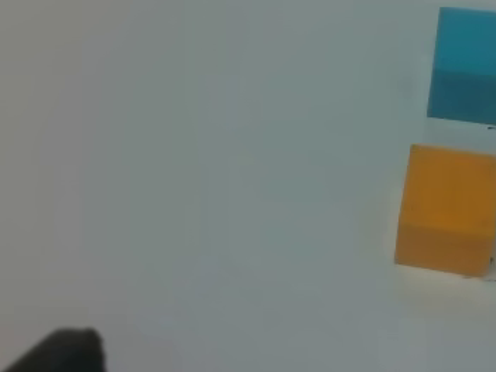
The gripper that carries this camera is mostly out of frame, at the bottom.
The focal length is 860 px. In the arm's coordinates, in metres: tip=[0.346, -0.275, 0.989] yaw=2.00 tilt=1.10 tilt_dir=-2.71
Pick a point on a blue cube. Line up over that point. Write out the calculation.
Blue cube: at (475, 62)
Spot straight below the gripper: below the image
Gap right in the image ~ 0.061 m
Gap up in the image ~ 0.226 m
Image right, in the arm's axes = (cos(yaw), sin(yaw)) = (cos(2.00), sin(2.00)) = (-0.416, 0.909)
Image up, in the arm's axes = (-sin(yaw), cos(yaw)) = (-0.909, -0.416)
Move = gap right * image right + gap up * image up = 0.061 * (-0.416, 0.909) + 0.226 * (-0.909, -0.416) = (-0.231, -0.039) m
Target = tip + move = (0.346, -0.275) + (-0.231, -0.039) = (0.115, -0.314) m
Distance to move = sqrt((-0.231)**2 + (-0.039)**2) = 0.234 m
Already lined up (within 0.02 m)? 0.234 >= 0.02, so no
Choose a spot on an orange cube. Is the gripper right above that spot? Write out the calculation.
Orange cube: at (448, 207)
Spot straight below the gripper: below the image
Gap right in the image ~ 0.042 m
Gap up in the image ~ 0.151 m
Image right, in the arm's axes = (cos(yaw), sin(yaw)) = (cos(2.00), sin(2.00)) = (-0.416, 0.909)
Image up, in the arm's axes = (-sin(yaw), cos(yaw)) = (-0.909, -0.416)
Move = gap right * image right + gap up * image up = 0.042 * (-0.416, 0.909) + 0.151 * (-0.909, -0.416) = (-0.155, -0.025) m
Target = tip + move = (0.346, -0.275) + (-0.155, -0.025) = (0.191, -0.300) m
Distance to move = sqrt((-0.155)**2 + (-0.025)**2) = 0.157 m
Lined up (within 0.02 m)? 0.157 >= 0.02, so no
